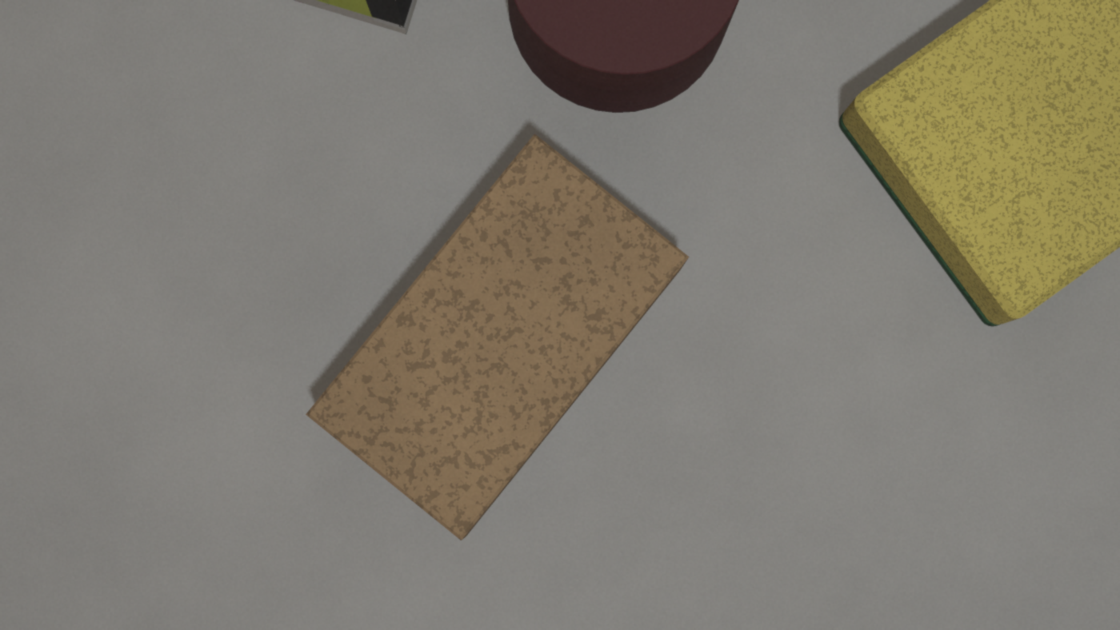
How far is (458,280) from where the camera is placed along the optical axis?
494mm

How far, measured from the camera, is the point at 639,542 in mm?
525

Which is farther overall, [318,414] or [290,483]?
[290,483]

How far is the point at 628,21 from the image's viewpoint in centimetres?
48.3

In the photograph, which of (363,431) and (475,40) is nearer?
(363,431)

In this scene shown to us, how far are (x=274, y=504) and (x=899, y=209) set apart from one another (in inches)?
7.46

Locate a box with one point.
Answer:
(498, 336)

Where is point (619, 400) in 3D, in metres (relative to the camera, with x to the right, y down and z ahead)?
(0.016, 0.023, 0.528)

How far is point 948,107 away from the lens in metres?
0.504

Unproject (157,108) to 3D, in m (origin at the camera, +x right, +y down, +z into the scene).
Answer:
(-0.111, -0.057, 0.533)

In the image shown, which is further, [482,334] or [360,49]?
[360,49]

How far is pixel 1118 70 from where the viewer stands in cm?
50.6

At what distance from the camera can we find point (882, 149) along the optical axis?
0.508 metres

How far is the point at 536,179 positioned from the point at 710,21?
2.36 inches

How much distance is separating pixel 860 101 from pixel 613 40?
7.0 centimetres

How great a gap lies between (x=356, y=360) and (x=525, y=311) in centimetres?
4.5

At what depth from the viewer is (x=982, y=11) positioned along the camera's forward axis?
50.7 cm

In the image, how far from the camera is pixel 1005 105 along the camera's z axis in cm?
50.5
